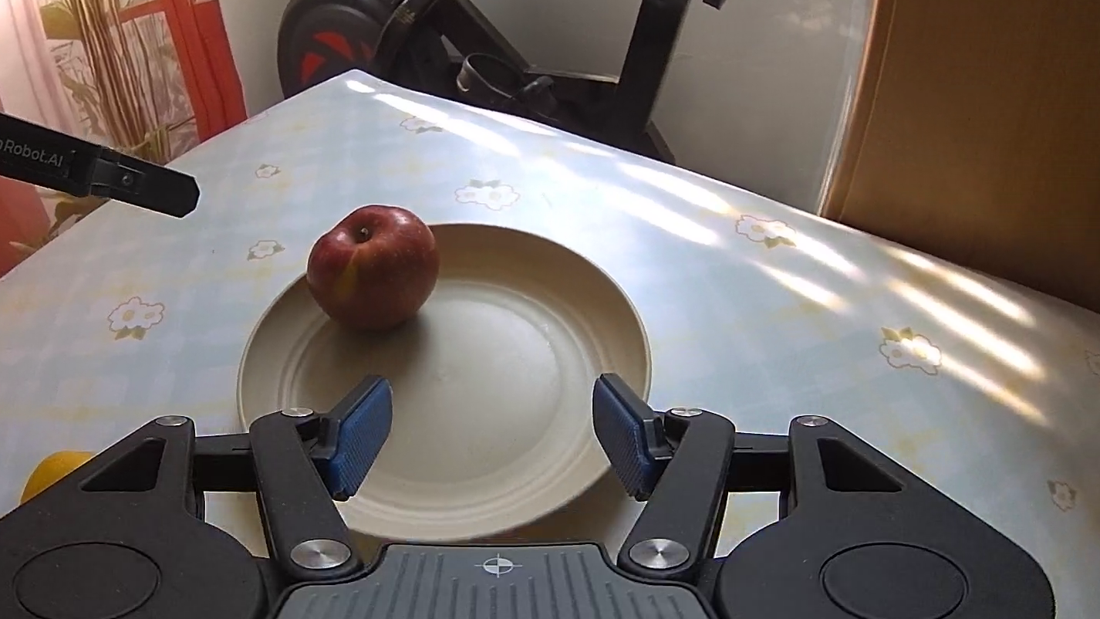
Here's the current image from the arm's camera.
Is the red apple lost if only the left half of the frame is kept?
no
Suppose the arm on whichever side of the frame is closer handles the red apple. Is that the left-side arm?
yes
